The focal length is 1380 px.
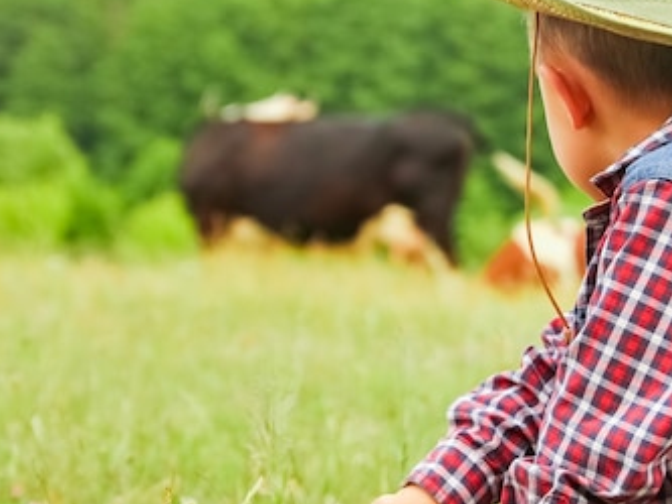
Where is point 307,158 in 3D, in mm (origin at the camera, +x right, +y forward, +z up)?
(-305, 15051, 1020)

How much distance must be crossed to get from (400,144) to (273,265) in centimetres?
439

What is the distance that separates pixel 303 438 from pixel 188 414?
498 millimetres

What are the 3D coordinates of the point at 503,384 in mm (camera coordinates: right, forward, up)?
(253, 2076, -200)

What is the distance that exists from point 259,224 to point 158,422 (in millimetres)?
11677

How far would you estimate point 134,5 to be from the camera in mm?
40342

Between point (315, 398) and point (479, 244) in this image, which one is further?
point (479, 244)

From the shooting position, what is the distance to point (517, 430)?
6.56 feet

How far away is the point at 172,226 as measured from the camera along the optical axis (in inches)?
1292

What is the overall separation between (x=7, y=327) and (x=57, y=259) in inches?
189

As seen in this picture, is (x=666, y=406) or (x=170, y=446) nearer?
(x=666, y=406)

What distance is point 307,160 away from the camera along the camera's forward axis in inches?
592

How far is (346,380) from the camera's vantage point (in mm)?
4294

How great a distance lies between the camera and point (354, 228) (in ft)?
47.9

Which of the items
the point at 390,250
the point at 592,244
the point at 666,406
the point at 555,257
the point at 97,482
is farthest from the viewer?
the point at 390,250

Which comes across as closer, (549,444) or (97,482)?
(549,444)

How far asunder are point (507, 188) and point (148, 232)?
1143 centimetres

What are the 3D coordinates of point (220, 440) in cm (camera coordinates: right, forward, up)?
(-28, 334, -46)

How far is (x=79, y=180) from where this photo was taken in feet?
116

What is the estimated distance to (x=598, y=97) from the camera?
1.91 m

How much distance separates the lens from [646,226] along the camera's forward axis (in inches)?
67.5

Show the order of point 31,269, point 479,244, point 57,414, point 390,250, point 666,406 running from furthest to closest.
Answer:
1. point 479,244
2. point 390,250
3. point 31,269
4. point 57,414
5. point 666,406

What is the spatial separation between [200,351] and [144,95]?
33552 millimetres
